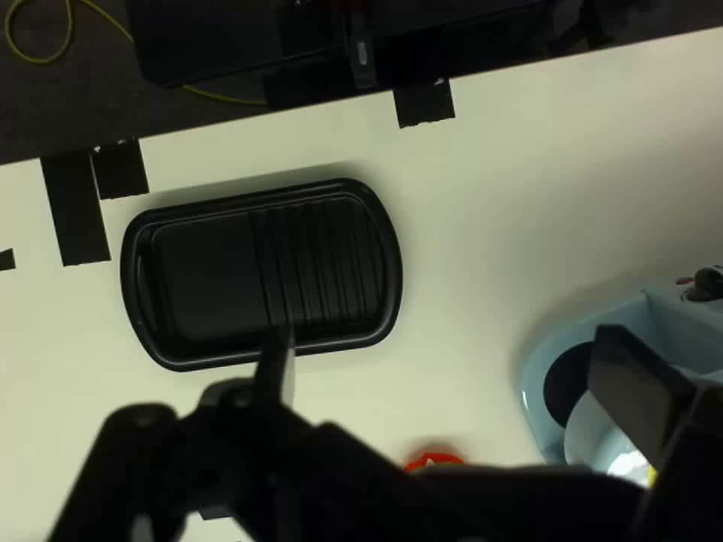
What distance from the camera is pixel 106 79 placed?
4.260 ft

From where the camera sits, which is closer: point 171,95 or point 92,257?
point 92,257

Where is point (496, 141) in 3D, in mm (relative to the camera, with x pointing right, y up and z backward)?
(122, 118, -508)

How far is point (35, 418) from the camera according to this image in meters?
0.58

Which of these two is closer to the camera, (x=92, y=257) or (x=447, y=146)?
(x=447, y=146)

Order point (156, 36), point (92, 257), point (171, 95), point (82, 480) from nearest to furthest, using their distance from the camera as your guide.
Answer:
point (82, 480) → point (156, 36) → point (92, 257) → point (171, 95)

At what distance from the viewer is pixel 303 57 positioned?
0.49 metres

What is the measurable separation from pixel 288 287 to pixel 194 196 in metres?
0.13

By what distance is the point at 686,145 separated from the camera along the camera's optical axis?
1.644ft

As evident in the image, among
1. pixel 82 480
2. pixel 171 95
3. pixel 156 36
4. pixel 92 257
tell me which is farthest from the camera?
pixel 171 95

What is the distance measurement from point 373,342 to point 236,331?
138 mm

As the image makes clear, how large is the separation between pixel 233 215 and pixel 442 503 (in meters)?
0.47

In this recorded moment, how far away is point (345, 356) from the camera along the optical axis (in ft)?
1.78

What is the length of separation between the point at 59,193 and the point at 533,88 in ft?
1.52

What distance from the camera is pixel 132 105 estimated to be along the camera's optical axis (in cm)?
130.5

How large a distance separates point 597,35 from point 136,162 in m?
0.45

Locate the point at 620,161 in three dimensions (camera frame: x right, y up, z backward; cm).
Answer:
(23.0, 9.8, -50.5)

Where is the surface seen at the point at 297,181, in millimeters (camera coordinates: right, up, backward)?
(-61, 85, -523)

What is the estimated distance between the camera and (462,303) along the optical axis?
0.53 m

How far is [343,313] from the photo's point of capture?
1.751 feet

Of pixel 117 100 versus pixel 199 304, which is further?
pixel 117 100

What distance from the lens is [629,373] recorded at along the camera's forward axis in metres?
0.14

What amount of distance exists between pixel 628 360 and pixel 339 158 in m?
0.41
